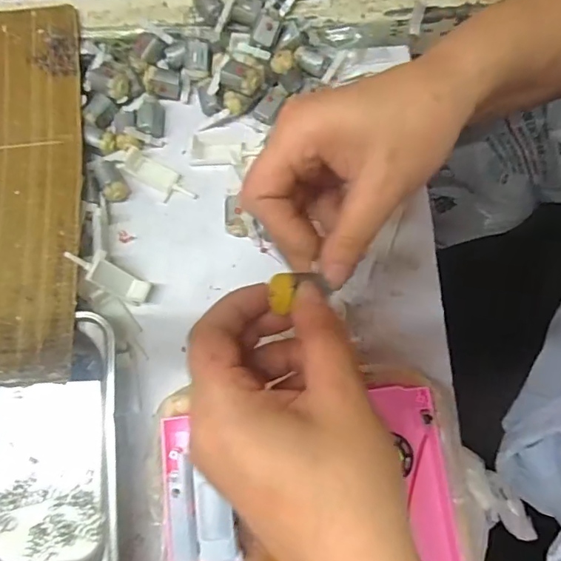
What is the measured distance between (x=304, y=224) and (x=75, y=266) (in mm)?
168

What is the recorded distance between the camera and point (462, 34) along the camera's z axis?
248 millimetres

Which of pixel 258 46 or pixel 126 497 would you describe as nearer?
pixel 126 497

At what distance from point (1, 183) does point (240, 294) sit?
22.2 cm

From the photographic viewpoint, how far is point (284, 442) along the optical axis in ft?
0.564

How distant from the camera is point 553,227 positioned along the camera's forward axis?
3.226 ft

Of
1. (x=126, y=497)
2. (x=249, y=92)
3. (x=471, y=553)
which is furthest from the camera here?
(x=249, y=92)

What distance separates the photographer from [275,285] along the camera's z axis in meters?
0.226

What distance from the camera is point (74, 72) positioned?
1.176 ft

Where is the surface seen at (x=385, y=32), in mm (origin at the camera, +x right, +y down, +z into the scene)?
(84, -199, 384)

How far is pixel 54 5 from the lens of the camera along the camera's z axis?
0.375 m

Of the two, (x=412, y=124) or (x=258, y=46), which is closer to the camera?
(x=412, y=124)

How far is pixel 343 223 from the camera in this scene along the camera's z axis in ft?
0.743

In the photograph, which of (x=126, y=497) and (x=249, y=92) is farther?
(x=249, y=92)

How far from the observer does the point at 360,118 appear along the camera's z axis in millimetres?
212

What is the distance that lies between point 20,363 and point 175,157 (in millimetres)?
184

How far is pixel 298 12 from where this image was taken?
38.0 centimetres

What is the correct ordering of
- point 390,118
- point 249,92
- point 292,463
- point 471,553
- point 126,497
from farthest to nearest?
point 249,92, point 126,497, point 471,553, point 390,118, point 292,463

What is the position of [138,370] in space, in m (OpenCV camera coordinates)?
(-0.099, 0.062, 0.330)

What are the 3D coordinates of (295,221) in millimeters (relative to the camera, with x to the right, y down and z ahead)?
(7, -28, 230)

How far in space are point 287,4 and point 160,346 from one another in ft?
0.921

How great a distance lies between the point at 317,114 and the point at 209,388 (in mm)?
126

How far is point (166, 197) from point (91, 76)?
10.5 cm
